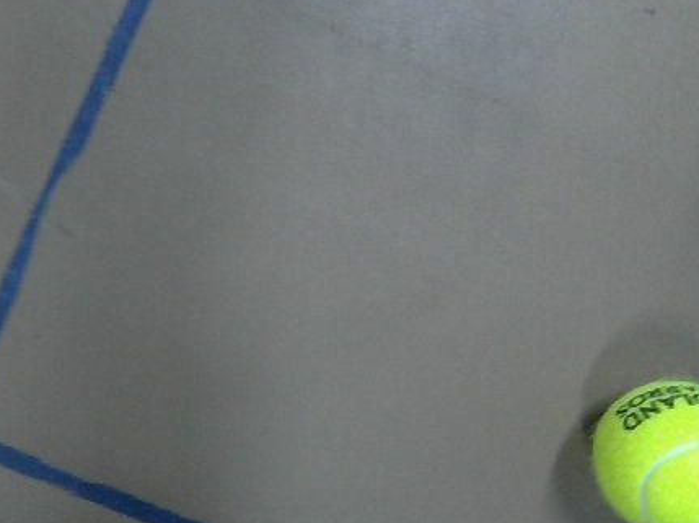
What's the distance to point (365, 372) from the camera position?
roughly 36.3 centimeters
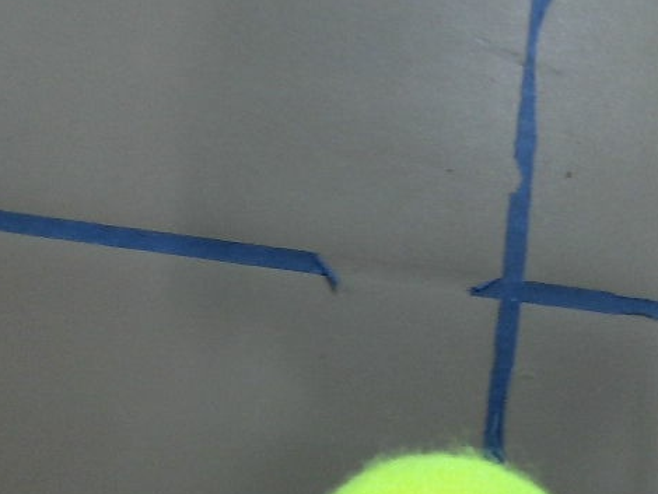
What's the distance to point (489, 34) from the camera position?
roughly 31.1 centimeters
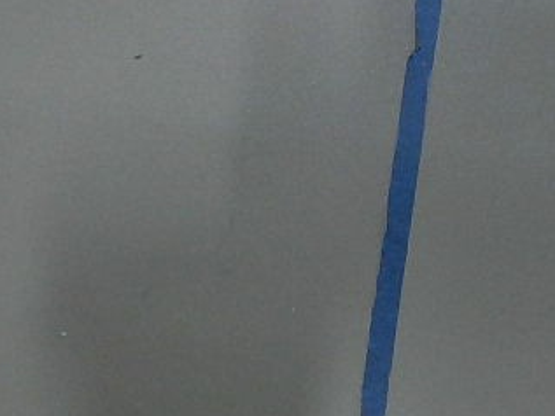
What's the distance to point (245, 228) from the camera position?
roughly 31.7 centimeters
